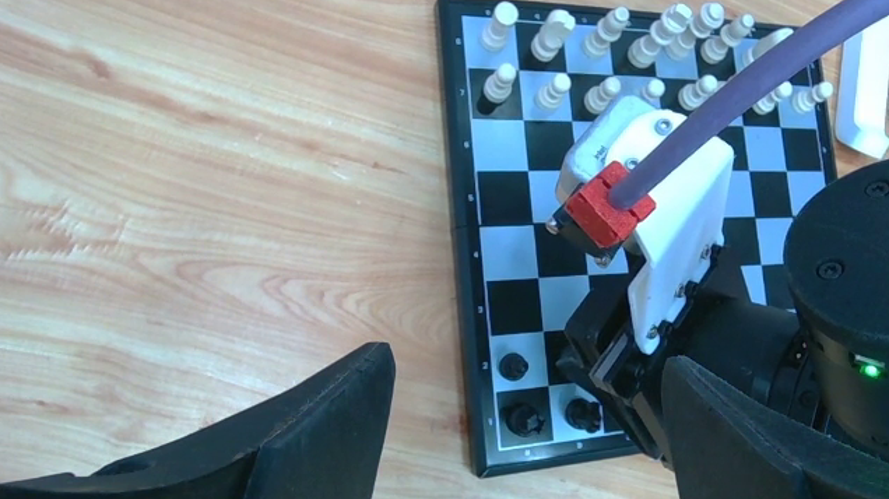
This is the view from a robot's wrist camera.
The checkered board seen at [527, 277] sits 353 millimeters from the camera.
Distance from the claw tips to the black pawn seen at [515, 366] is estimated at 194 millimeters.
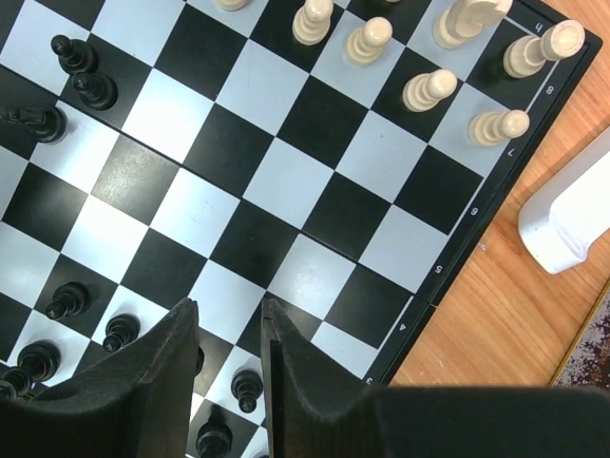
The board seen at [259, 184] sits 211 millimeters from the camera.
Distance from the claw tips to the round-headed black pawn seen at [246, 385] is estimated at 82 millimeters.
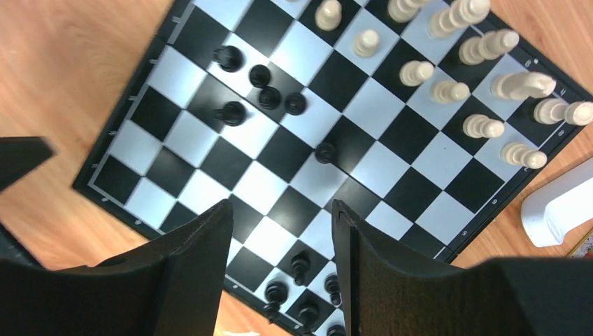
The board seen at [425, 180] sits 221 millimeters from the camera.
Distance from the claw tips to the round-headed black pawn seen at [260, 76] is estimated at 98 millimeters.
